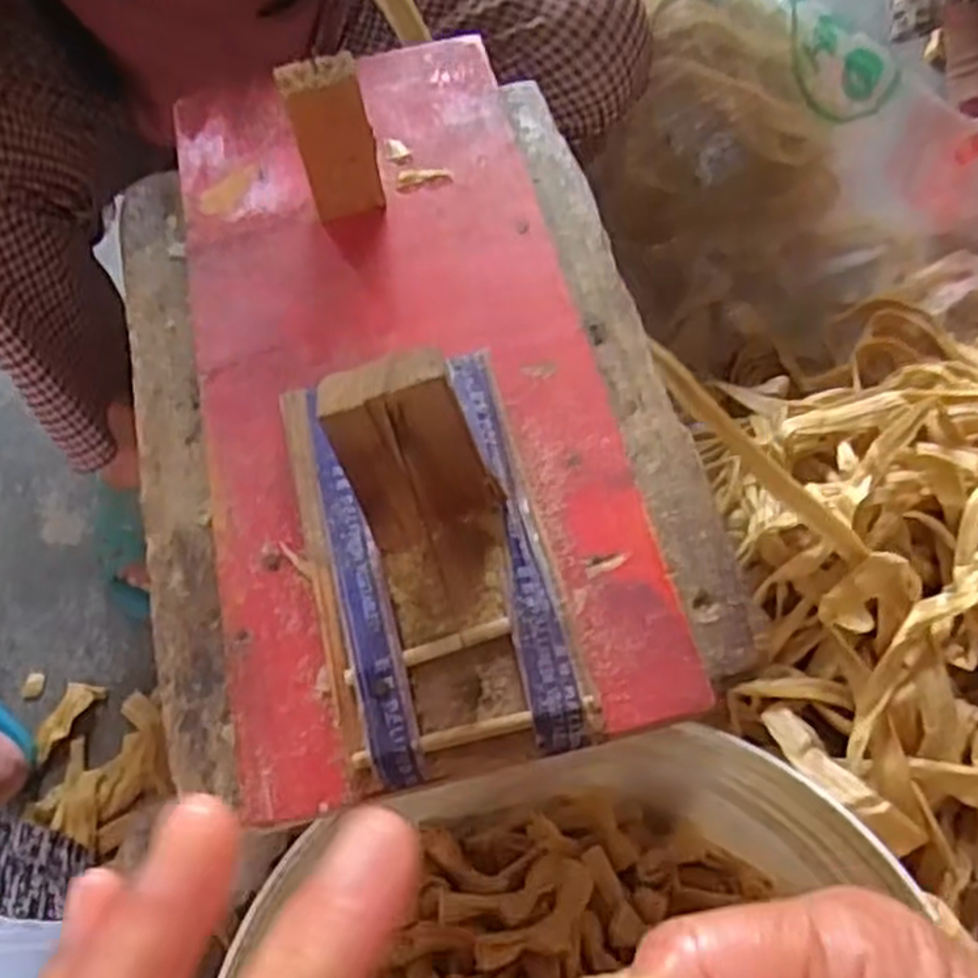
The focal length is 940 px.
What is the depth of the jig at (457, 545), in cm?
31.6
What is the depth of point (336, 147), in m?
0.415
